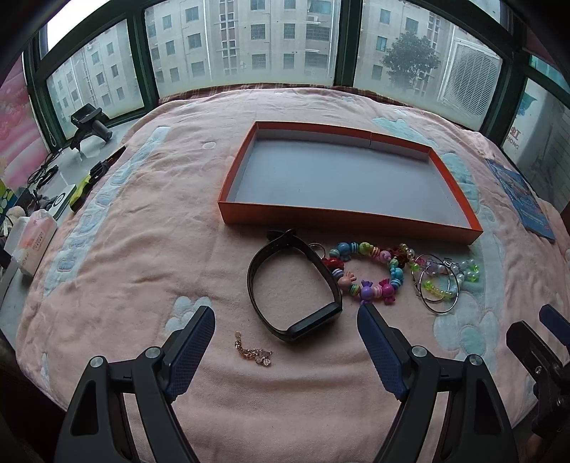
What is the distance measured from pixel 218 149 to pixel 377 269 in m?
0.280

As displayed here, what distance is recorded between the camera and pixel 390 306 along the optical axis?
16.5 cm

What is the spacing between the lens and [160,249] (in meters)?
0.196

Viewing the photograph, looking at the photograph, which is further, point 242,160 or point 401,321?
point 242,160

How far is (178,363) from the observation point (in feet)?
0.205

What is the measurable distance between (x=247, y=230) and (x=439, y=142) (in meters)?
0.488

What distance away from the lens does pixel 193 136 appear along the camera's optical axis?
1.103ft

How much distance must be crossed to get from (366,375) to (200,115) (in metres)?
0.529

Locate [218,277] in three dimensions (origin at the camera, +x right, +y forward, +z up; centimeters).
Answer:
(-5.7, 18.0, -2.6)

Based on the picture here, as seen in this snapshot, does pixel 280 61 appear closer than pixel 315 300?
No

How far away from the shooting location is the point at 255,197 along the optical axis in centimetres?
23.7

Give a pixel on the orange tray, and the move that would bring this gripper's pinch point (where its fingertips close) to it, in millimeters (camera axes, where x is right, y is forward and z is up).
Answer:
(342,219), offset (52, 63, 60)

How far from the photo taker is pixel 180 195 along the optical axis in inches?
9.54

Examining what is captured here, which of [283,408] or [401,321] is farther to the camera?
[401,321]

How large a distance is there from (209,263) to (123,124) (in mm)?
721

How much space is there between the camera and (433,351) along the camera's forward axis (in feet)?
0.456

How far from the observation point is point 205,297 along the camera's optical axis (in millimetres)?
170

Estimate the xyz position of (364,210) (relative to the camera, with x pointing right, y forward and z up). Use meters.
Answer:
(0.088, 0.229, 0.041)

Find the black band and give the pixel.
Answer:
[296,285]
